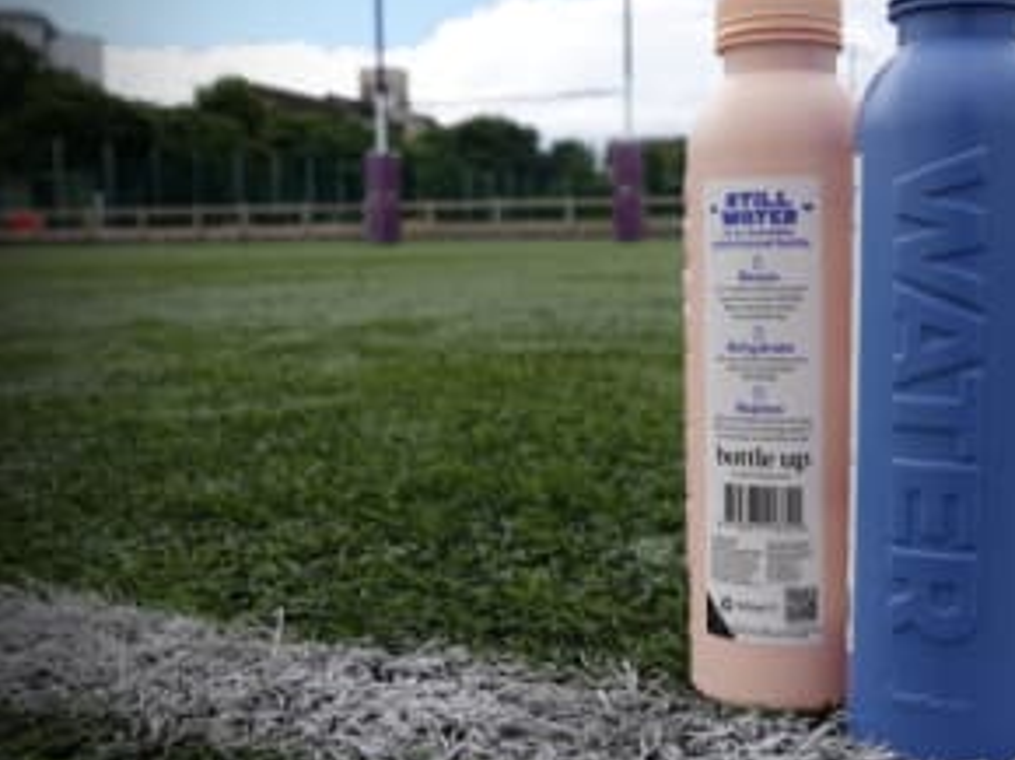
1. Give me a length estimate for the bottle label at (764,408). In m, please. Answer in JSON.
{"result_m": 0.141}
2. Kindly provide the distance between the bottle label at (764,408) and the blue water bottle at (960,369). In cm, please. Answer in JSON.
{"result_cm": 6.9}
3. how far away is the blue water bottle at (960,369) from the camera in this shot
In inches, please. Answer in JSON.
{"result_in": 20.3}
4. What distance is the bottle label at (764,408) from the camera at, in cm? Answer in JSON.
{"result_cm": 56.5}
